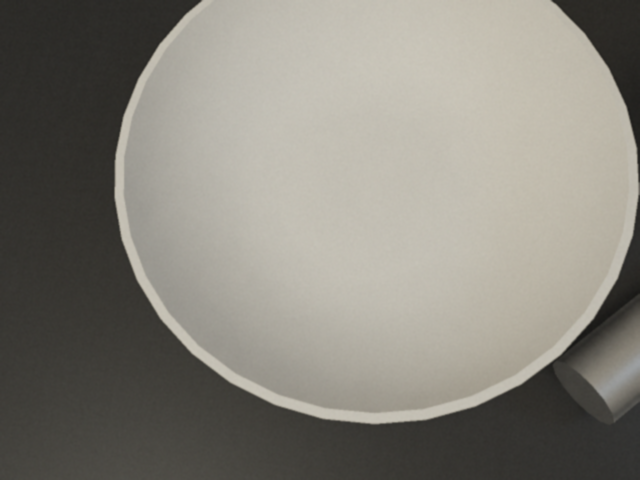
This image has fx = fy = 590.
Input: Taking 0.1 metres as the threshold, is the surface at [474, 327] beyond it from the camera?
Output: yes
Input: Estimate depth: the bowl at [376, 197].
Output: roughly 0.24 metres
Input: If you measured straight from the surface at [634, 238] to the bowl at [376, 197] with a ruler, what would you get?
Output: roughly 0.10 metres
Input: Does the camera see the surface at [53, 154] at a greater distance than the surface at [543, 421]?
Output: yes
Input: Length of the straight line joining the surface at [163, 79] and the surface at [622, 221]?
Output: roughly 0.17 metres
